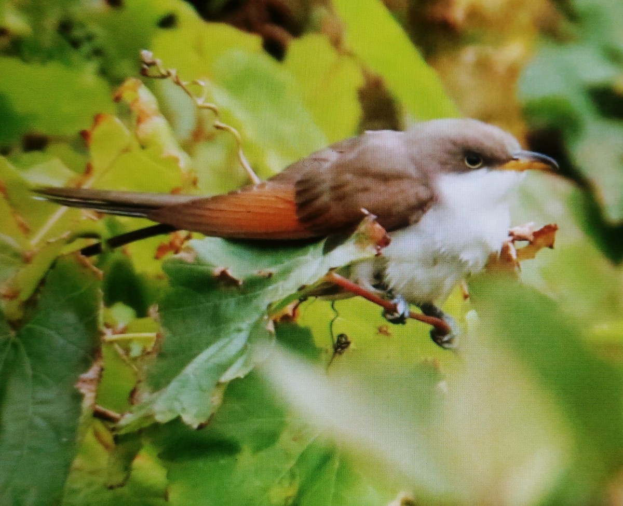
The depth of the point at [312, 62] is 19.4 in.
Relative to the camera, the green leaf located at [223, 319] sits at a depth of 16.9 in.
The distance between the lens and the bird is 17.9 in.
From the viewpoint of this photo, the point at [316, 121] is 19.1 in away.
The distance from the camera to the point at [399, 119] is 18.9 in.
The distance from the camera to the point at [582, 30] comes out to 19.0 in.
